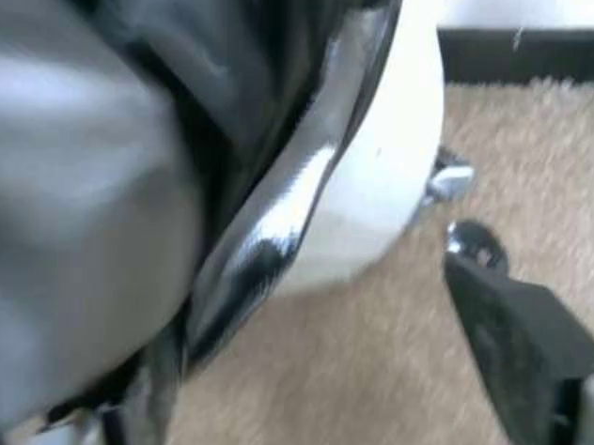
Measured in 3D, the distance from the point at x=191, y=426 to the point at x=485, y=226 is 12.3 inches.
The z-distance from the camera to the point at x=460, y=438 is 14.1 inches.
Along the camera's viewing axis, the point at x=485, y=226 is 17.5 inches out.
The straight-line distance between the point at x=555, y=280 and the point at x=460, y=438 is 5.6 inches.
Measured from the camera, the closer of the point at x=460, y=137 and the point at x=191, y=426 is the point at x=191, y=426.
The point at x=555, y=280 has a depth from the camera of 16.0 inches.
